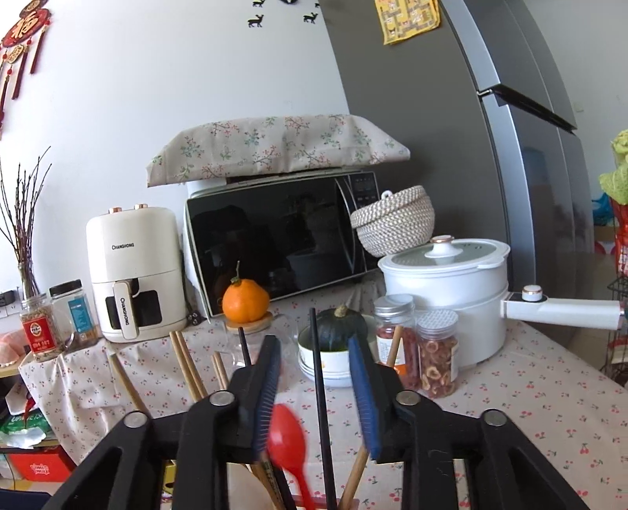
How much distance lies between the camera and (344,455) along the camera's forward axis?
29.8 cm

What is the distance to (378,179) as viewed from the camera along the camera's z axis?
766mm

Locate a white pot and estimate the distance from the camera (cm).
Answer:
[448,275], 37.6 cm

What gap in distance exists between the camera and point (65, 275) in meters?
0.656

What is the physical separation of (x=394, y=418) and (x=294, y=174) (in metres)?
0.605

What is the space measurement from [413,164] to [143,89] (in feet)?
3.016

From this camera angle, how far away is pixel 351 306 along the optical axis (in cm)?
72.9

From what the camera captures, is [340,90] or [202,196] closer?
[202,196]

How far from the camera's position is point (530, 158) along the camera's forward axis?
0.510 m

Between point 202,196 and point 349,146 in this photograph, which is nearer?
point 202,196

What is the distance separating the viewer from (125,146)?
72.0 cm

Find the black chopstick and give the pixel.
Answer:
(316, 353)

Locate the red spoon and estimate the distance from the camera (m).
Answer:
(287, 436), 0.149 m

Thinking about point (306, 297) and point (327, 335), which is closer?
point (327, 335)

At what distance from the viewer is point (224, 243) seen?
56.2cm

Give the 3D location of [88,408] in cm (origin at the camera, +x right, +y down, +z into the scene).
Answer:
(-51.4, 32.9, 44.6)

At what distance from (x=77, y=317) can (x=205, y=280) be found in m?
0.343

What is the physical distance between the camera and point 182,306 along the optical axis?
0.624m

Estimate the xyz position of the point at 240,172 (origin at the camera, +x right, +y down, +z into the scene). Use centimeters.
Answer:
(-14.8, -18.1, 54.0)

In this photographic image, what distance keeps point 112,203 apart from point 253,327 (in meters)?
0.648
